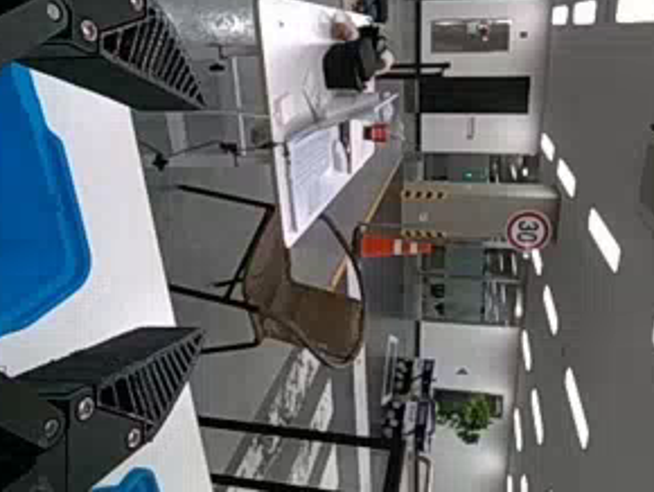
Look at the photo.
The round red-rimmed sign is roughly 0.4 m across.
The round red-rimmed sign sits 5.0 m from the camera.
